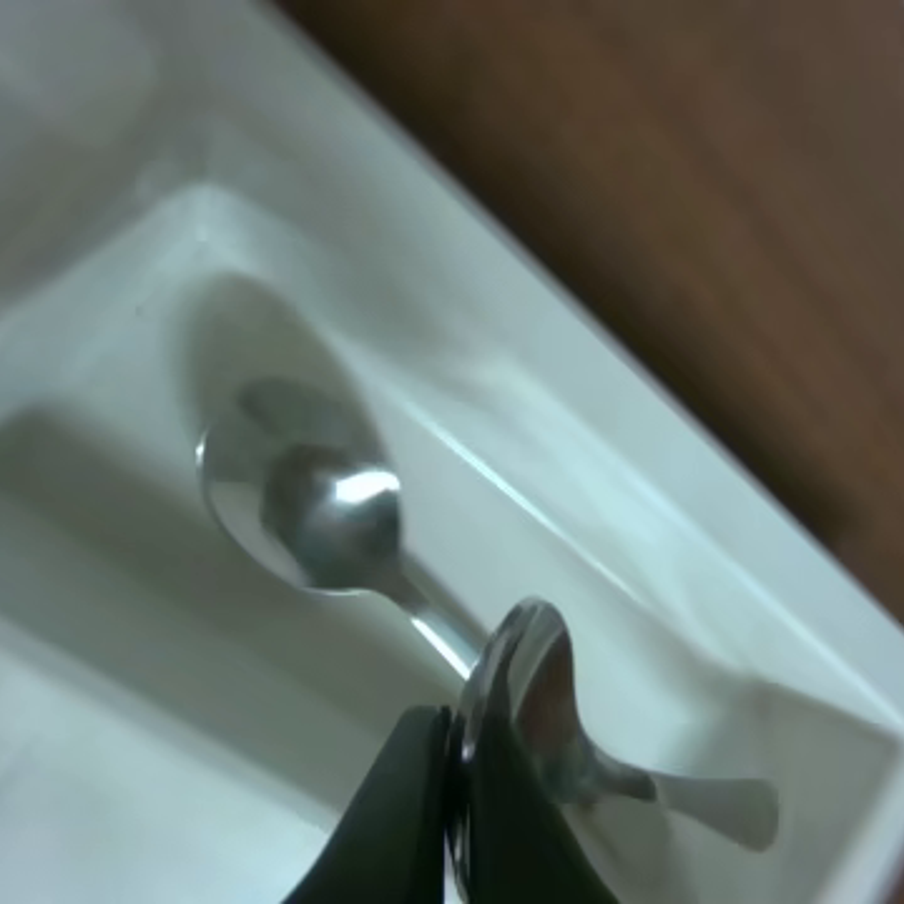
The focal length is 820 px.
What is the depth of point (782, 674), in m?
0.24
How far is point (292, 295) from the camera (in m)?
0.20
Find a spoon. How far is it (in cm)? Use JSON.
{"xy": [297, 475], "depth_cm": 20.6}
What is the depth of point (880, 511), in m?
0.29
